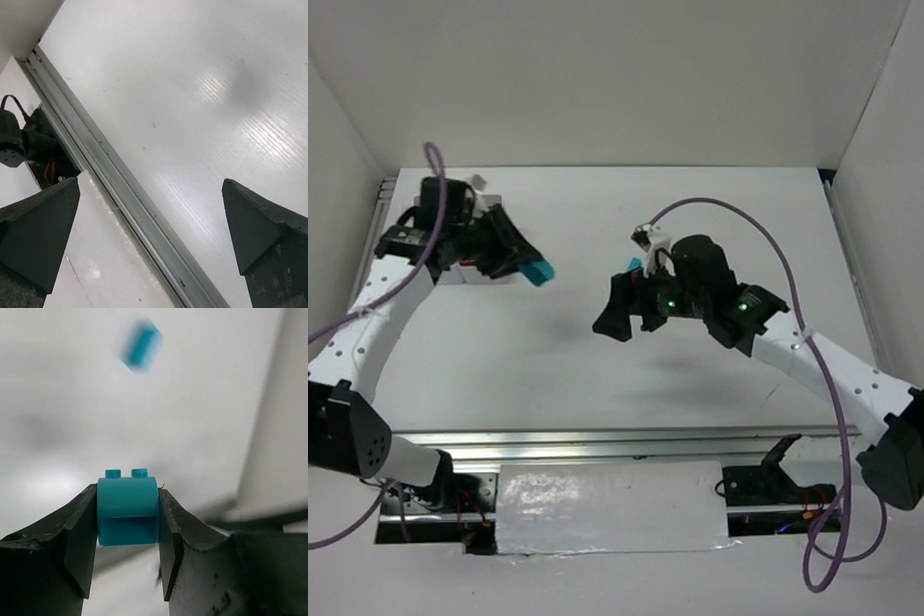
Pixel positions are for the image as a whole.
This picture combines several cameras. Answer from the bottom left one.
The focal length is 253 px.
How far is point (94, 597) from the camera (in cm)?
49.2
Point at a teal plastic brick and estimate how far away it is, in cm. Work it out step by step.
Location: (128, 500)
Opposite edges: (126, 477), (129, 545)
Span in pixels = √((129 − 126)² + (545 − 477)²) = 68 px
Physical span ≈ 3.6 cm
Distance = focal length × physical span / span in pixels = 253 × 3.6 / 68 = 13.4 cm
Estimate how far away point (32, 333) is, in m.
0.29
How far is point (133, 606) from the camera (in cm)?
59.5
